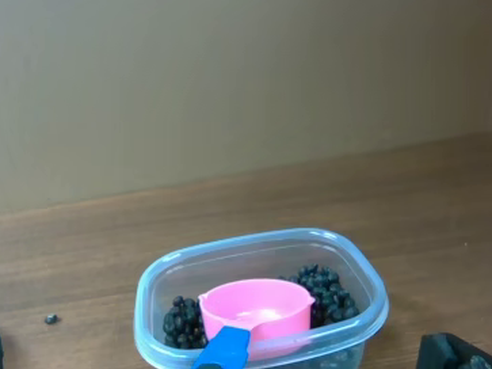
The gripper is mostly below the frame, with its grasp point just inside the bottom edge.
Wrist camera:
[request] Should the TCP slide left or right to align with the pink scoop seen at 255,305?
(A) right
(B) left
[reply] A
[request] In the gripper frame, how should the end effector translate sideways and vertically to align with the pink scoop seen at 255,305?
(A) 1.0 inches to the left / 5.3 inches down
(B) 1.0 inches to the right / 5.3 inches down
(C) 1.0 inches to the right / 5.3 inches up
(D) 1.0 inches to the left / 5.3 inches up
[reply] B
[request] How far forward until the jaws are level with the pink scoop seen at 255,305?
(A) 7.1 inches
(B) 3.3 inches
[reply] A
